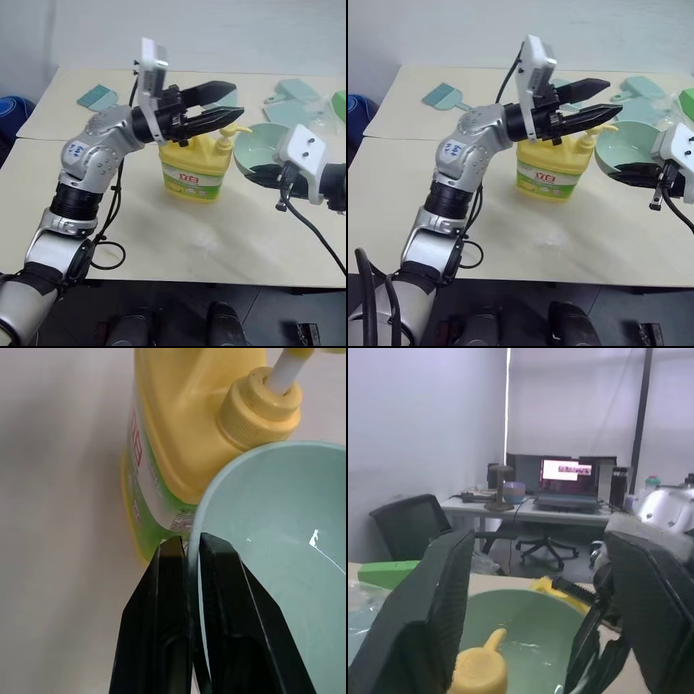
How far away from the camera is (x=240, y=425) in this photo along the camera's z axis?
10.4 cm

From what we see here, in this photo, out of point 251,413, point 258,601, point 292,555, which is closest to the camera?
point 258,601

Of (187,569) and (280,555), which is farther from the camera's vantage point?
(280,555)

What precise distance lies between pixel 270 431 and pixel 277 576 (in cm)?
6.8

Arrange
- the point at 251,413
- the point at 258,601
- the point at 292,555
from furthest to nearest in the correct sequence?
the point at 292,555 > the point at 251,413 > the point at 258,601

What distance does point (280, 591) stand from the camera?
0.13 metres

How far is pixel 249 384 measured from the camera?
0.331 feet

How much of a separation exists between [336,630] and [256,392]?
111mm

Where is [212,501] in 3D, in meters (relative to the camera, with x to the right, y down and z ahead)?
(0.014, -0.007, 0.098)

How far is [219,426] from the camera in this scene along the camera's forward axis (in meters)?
0.11

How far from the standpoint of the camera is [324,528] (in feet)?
0.47

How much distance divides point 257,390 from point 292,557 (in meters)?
0.08

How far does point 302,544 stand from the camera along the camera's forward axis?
0.14 metres

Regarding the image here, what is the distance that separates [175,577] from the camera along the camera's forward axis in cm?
7.0

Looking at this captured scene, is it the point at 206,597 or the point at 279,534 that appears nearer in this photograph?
the point at 206,597

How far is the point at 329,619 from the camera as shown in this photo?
131 mm

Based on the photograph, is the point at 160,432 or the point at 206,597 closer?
the point at 206,597

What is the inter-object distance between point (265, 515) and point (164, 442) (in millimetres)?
58

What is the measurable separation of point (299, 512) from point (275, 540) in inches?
0.73

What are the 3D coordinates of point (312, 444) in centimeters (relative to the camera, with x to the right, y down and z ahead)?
(5.8, -3.2, 11.6)

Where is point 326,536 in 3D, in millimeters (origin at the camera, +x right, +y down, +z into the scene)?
(79, 8, 144)

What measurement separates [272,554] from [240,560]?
0.234 ft

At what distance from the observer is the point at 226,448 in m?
0.11
